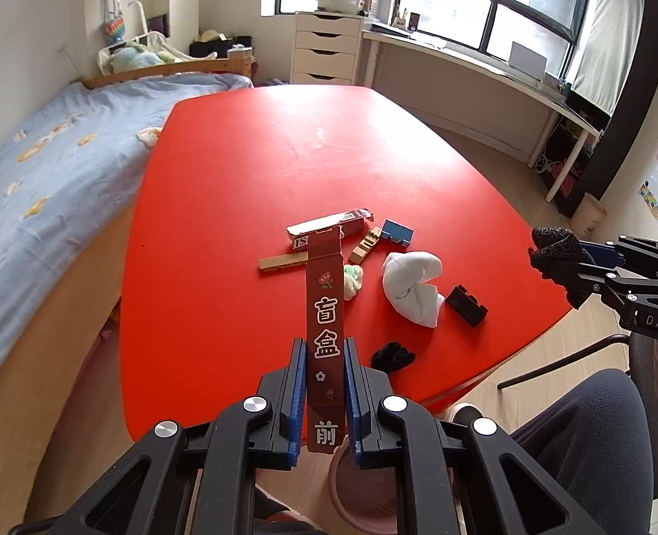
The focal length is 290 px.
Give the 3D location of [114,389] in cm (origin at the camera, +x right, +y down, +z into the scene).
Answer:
(-55.0, 30.7, 54.6)

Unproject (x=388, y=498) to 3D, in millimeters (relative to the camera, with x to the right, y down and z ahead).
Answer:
(127, 483, 459)

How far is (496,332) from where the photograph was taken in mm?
238

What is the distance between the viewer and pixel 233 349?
20.5 cm

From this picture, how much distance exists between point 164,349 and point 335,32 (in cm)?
150.1

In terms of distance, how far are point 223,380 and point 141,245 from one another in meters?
0.176

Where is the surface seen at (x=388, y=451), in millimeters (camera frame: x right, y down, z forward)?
(16, 47, 63)

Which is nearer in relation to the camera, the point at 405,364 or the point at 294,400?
the point at 294,400

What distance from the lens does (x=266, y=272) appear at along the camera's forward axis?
255mm

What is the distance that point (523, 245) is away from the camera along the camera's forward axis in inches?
12.92

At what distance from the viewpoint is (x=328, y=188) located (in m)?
0.346

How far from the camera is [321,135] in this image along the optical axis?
44.3 cm

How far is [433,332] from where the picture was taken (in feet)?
0.765

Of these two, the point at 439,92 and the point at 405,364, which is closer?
the point at 405,364

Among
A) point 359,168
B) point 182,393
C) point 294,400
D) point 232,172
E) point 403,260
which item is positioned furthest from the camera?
point 359,168

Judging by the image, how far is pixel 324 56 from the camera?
118.7cm

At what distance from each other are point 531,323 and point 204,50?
2.215m

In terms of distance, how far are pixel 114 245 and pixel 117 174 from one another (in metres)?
0.151

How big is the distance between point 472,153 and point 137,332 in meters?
1.944

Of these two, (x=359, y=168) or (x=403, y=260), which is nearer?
(x=403, y=260)

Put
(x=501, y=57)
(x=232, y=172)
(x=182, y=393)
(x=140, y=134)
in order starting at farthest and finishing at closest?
(x=501, y=57) → (x=140, y=134) → (x=232, y=172) → (x=182, y=393)

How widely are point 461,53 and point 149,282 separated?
214.3 cm

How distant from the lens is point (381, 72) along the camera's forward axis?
162.4 centimetres
